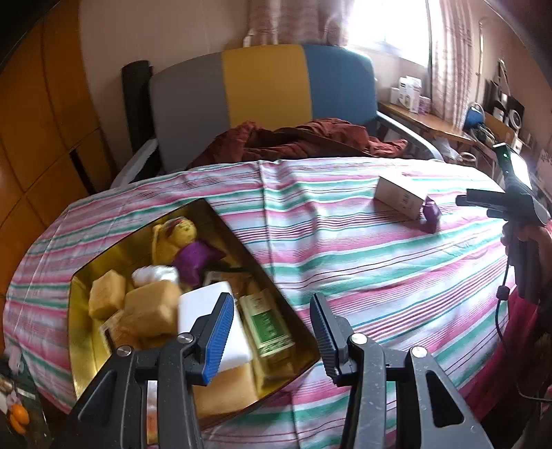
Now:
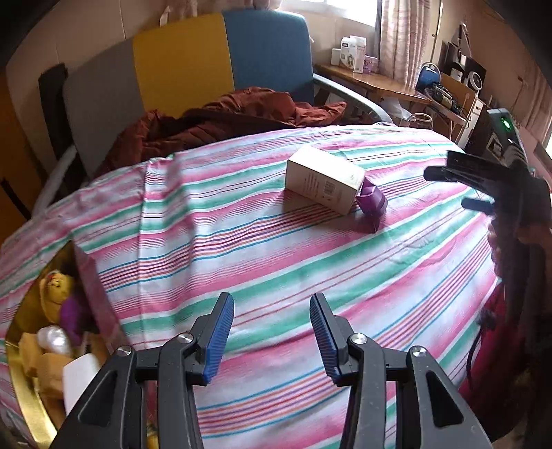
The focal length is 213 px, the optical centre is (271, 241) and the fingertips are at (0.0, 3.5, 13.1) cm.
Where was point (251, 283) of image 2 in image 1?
[360, 249]
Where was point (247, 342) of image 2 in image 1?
[360, 285]
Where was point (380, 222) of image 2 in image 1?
[436, 228]
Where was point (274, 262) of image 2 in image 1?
[373, 239]
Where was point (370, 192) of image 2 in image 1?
[431, 204]
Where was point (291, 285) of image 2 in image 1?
[385, 254]
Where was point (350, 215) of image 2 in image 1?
[417, 220]
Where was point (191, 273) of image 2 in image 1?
[317, 237]
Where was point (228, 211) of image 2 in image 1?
[337, 204]
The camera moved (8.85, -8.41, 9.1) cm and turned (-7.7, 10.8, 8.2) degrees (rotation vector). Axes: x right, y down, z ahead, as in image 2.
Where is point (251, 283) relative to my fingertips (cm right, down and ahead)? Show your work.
Same point in image 1: (360, 249)
Lens distortion: small
Without the rotation = (360, 249) rotated by (7.7, -10.8, -8.2) degrees = (315, 211)
Shift in y = 211 - 283 = -72 px
Pixels from centre = 211 - 241 = -30 px
Depth = (focal length * move down - pixels from centre * move ahead) / shift = (213 * (-8.41) - (-30) * 9.1) / (-72) = (-1791.33 - (-273)) / (-72) = -1518.33 / (-72) = 21.1 cm
Right of the camera = (x - centre x) * depth / focal length = (251 - 271) * 21.1 / 213 = -2.0 cm
Down from the camera = (y - centre y) * depth / focal length = (283 - 241) * 21.1 / 213 = 4.2 cm
From the fingertips = (right, down, depth) - fingertips = (-2.0, 4.2, 21.1) - (0.0, 3.5, 13.1) = (-2.0, 0.7, 8.0) cm
Between the fingers? no
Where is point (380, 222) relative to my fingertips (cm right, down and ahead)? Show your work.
Same point in image 1: (436, 228)
Lens distortion: too large to triangulate
Depth by eye ~ 26.4 cm
Right of the camera ~ 14.8 cm
Down from the camera ~ -2.6 cm
From the fingertips = (right, down, depth) - fingertips = (14.8, -2.6, 26.4) - (0.0, 3.5, 13.1) = (14.8, -6.1, 13.3) cm
Between the fingers? no
